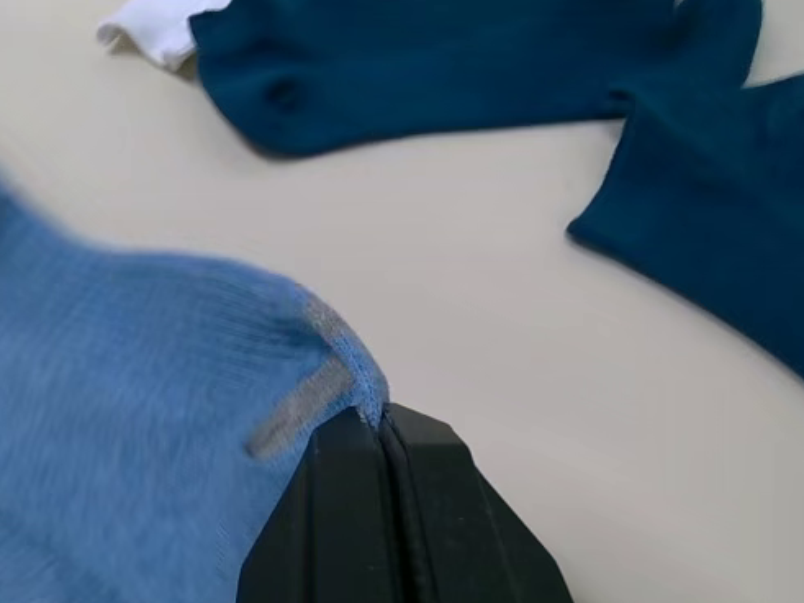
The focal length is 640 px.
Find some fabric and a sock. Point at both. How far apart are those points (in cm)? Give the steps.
Fabric: at (61, 428), depth ≈ 17.3 cm
Sock: at (315, 71), depth ≈ 23.5 cm
Difference across the image ≈ 14.2 cm
Depth difference = 23.5 − 17.3 = 6.2 cm
Total distance = √(difference across the image² + depth difference²) = √(14.2² + 6.2²) = 15.5 cm
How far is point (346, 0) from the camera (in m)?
0.249
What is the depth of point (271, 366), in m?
0.141
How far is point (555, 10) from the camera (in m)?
0.226
